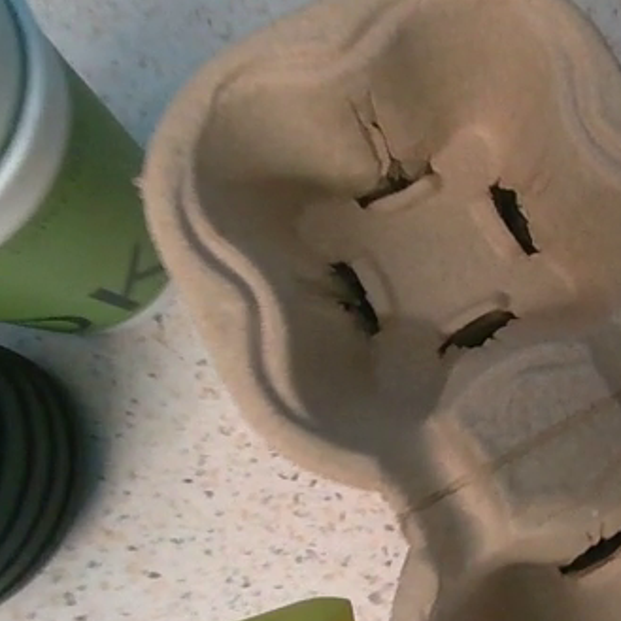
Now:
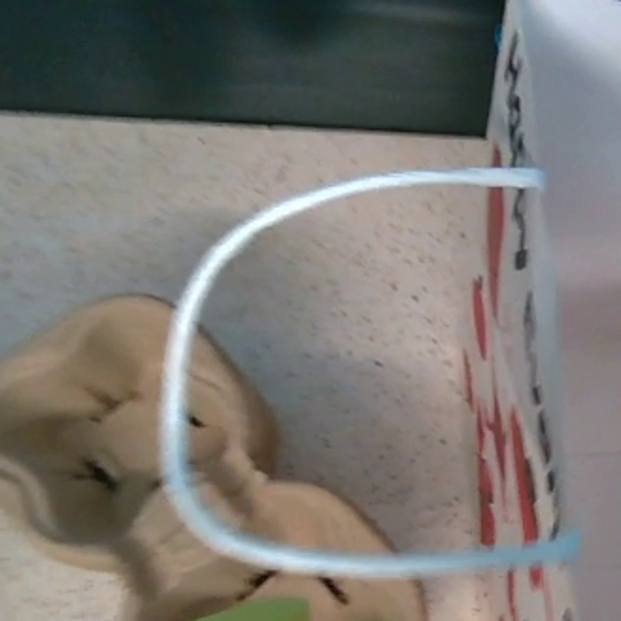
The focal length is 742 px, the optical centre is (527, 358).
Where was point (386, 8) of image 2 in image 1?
out of view
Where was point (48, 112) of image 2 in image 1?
out of view
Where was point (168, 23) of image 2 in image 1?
out of view
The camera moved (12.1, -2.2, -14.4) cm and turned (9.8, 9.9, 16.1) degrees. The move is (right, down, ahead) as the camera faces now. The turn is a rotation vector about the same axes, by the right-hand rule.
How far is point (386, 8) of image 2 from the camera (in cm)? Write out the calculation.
In image 1: out of view, so can't triangulate
Estimated depth: about 39.4 cm
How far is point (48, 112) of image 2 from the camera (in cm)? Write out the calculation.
In image 1: out of view, so can't triangulate
Estimated depth: about 46.3 cm
